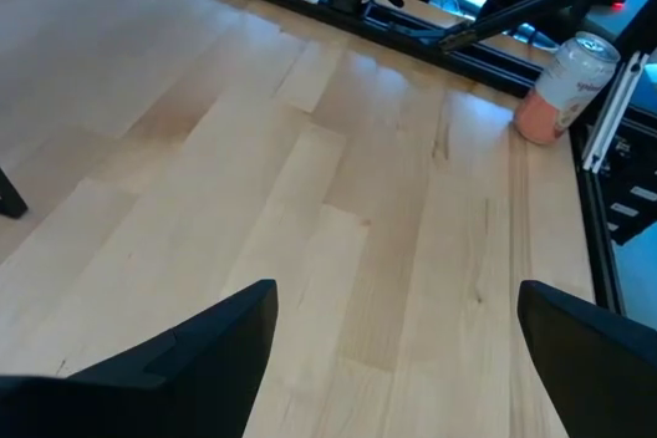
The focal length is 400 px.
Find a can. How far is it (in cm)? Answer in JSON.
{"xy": [577, 72], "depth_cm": 43.6}
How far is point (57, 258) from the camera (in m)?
0.282
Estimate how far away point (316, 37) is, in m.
0.524
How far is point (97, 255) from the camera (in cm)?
29.1
